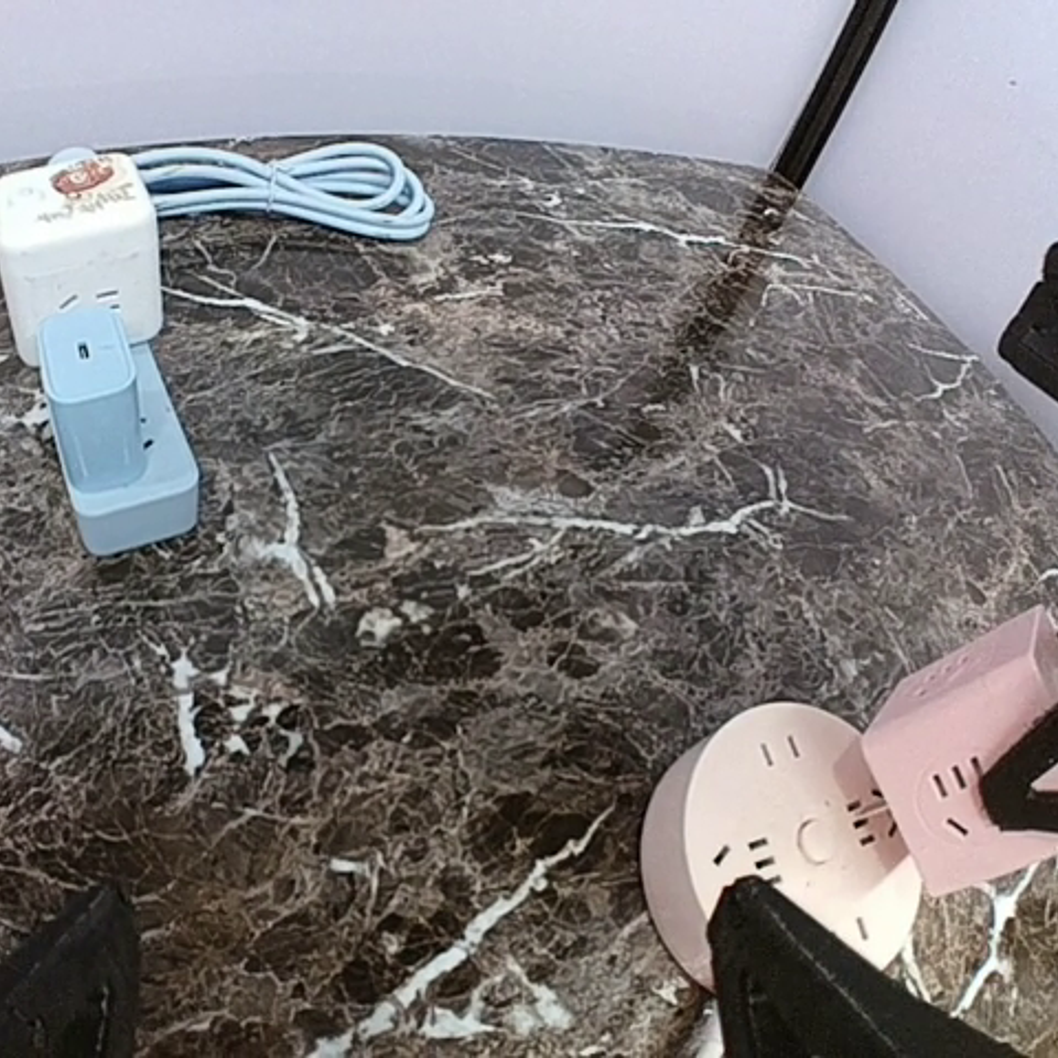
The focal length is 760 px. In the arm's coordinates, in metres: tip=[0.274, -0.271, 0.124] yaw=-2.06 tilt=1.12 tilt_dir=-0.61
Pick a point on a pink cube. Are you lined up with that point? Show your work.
Pink cube: at (953, 717)
Going straight down, the gripper lands at: (337, 992)
Offset right in the image ~ 0.150 m
Offset up in the image ~ 0.048 m
Image right, in the arm's axes = (cos(yaw), sin(yaw)) = (cos(-2.06), sin(-2.06)) = (-0.470, -0.883)
Image up, in the arm's axes = (-sin(yaw), cos(yaw)) = (0.883, -0.470)
Move = offset right * image right + offset up * image up = 0.150 * (-0.470, -0.883) + 0.048 * (0.883, -0.470) = (-0.028, -0.155) m
Goal = tip + move = (0.274, -0.271) + (-0.028, -0.155) = (0.246, -0.426) m
Length of the move = sqrt((-0.028)**2 + (-0.155)**2) = 0.158 m
Lined up (within 0.02 m)? 0.158 >= 0.02, so no
